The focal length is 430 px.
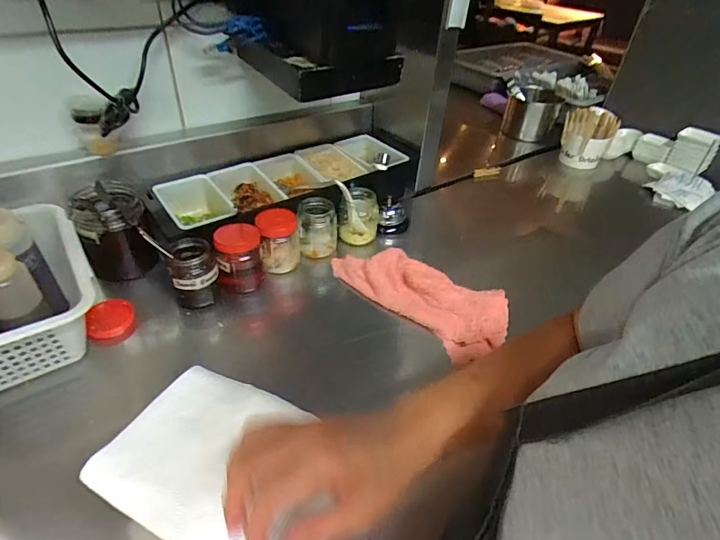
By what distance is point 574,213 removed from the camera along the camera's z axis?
116.4 cm

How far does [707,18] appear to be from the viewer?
3.579 ft

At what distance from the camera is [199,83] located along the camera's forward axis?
70.0 centimetres

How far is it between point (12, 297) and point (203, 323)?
0.225 m

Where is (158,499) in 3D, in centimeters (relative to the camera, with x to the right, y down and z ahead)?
(-15.6, 17.8, 33.0)

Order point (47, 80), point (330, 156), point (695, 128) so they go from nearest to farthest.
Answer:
1. point (47, 80)
2. point (330, 156)
3. point (695, 128)

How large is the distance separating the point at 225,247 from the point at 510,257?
0.855 meters

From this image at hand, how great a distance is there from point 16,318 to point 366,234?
499mm

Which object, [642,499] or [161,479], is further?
[161,479]

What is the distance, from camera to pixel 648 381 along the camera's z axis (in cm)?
20.9

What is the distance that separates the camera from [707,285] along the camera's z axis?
213 mm

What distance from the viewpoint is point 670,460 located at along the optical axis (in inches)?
7.18

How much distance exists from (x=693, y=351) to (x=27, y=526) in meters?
0.608

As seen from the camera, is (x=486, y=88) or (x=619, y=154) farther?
(x=486, y=88)

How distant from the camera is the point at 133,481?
0.340 m

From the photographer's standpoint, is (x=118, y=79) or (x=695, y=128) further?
(x=695, y=128)

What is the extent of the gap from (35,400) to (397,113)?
79.5 cm

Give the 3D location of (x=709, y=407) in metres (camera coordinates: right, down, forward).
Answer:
(0.149, 0.059, 0.182)

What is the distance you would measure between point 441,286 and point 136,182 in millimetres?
513

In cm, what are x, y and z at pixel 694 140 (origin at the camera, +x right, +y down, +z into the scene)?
(79.4, -30.8, 101.1)

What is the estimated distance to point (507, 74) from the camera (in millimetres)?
1394

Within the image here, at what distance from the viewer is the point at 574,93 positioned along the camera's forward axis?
3.686 feet

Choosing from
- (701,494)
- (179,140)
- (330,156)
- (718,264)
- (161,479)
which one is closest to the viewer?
(701,494)
